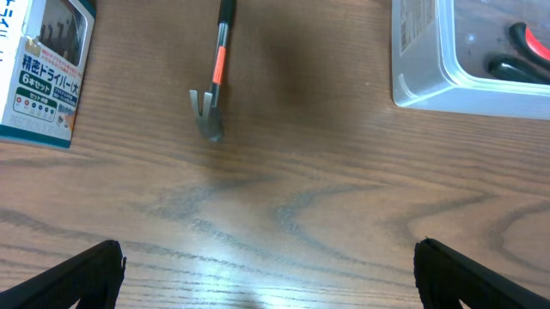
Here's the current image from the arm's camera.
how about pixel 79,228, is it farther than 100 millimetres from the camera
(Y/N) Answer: Y
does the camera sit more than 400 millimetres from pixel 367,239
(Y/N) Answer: N
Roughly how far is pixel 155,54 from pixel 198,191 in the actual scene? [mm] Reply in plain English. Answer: Close to 134 millimetres.
